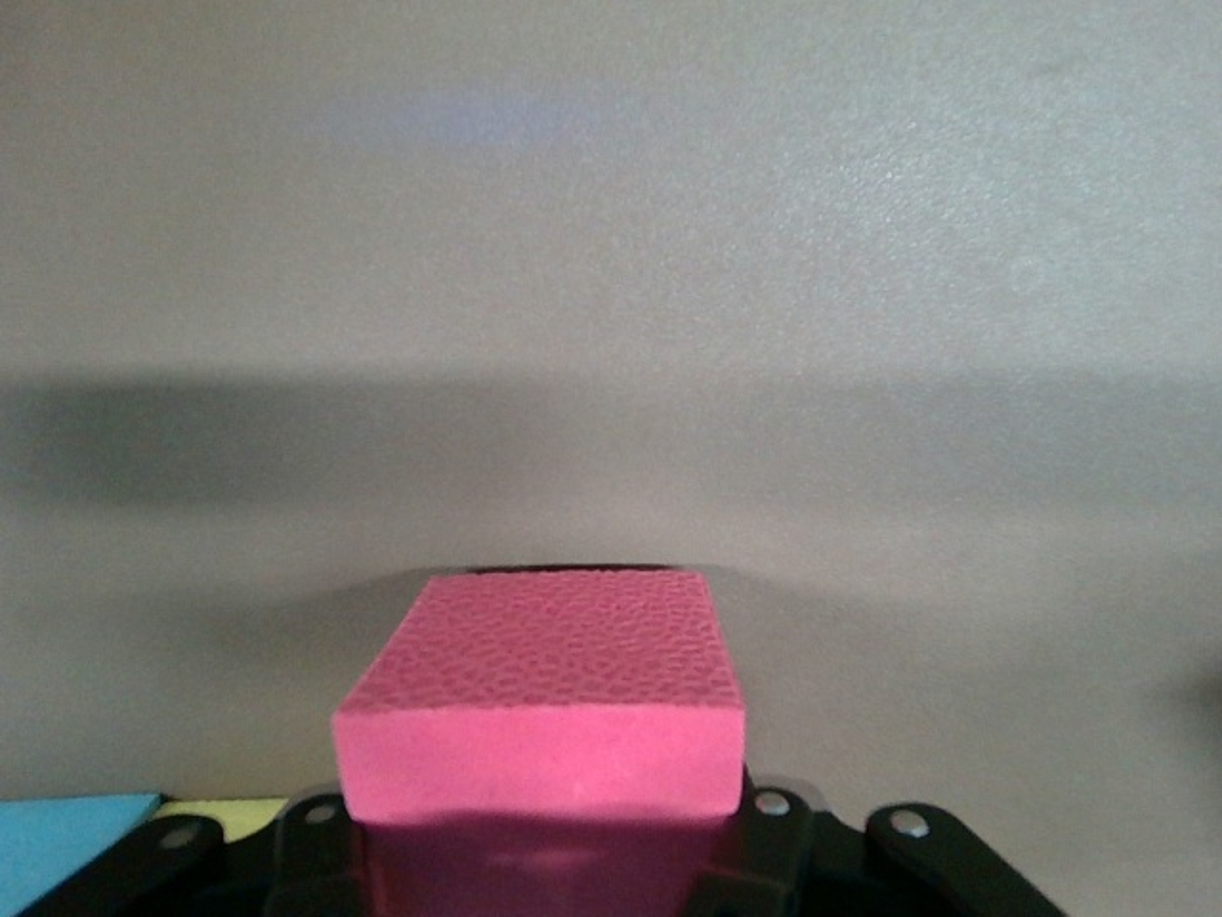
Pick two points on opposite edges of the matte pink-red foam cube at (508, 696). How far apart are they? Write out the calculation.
Real span ≈ 5.8 cm
Endpoints: (344, 699), (739, 694)
Apparent span = sqrt((739 - 344)^2 + (699 - 694)^2) = 395 px
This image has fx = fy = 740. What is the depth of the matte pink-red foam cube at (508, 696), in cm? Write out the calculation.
Distance from the camera = focal length * real span / apparent span = 740 * 5.8 / 395 = 10.9 cm
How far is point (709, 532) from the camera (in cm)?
17.2
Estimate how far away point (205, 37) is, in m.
0.153
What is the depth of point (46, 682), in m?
0.182
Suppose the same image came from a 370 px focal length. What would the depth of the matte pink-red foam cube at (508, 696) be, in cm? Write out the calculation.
Distance from the camera = focal length * real span / apparent span = 370 * 5.8 / 395 = 5.4 cm
